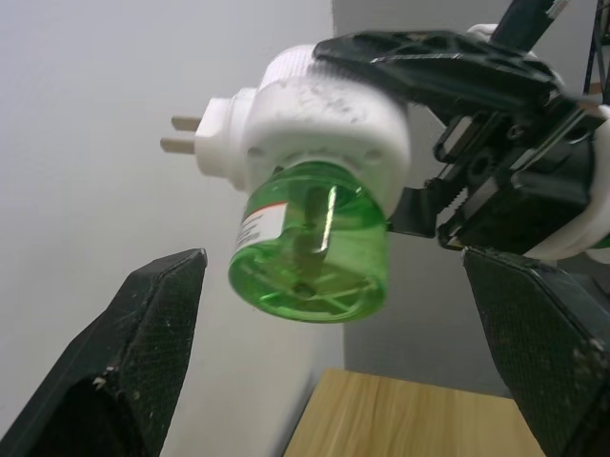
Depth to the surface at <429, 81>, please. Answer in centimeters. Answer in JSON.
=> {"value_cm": 9.9}
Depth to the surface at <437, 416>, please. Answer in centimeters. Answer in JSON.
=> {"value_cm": 47.4}
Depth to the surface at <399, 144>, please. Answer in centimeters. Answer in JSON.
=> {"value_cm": 10.6}
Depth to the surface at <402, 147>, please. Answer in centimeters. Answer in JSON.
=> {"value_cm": 10.8}
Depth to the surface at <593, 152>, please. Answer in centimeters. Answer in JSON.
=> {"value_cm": 11.8}
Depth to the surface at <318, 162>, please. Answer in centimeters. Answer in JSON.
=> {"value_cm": 9.9}
